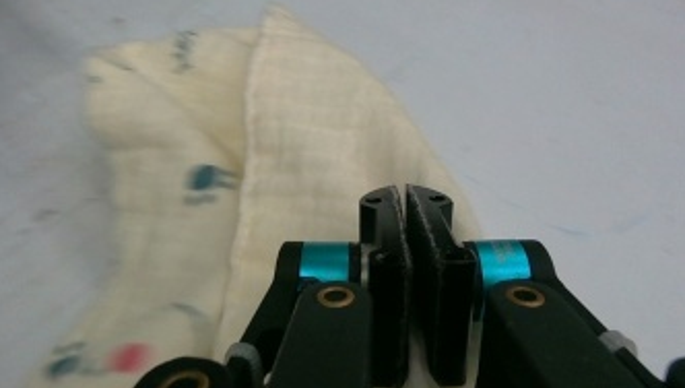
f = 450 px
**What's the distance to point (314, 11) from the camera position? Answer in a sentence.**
The depth of point (314, 11) is 28 centimeters.

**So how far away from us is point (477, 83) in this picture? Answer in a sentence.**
Measured from the camera, point (477, 83) is 23 centimeters away.

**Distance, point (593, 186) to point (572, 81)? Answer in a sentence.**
distance from point (593, 186) to point (572, 81) is roughly 7 centimeters

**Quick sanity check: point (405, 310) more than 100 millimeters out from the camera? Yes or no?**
No

